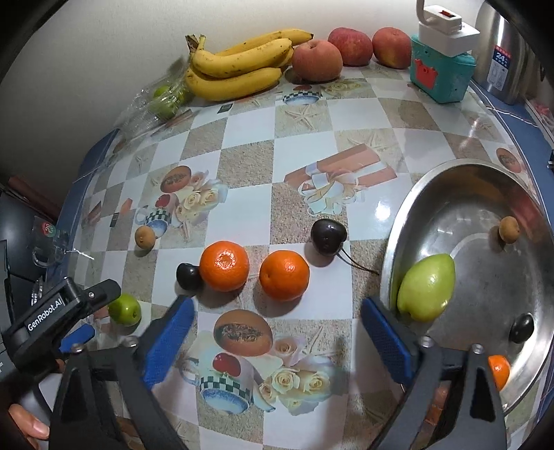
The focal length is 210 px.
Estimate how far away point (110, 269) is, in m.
0.23
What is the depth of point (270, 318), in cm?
15.8
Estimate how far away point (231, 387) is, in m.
0.14
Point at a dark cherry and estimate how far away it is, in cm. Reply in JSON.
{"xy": [328, 233], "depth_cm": 14.7}
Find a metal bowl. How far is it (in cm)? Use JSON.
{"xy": [453, 210], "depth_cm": 13.8}
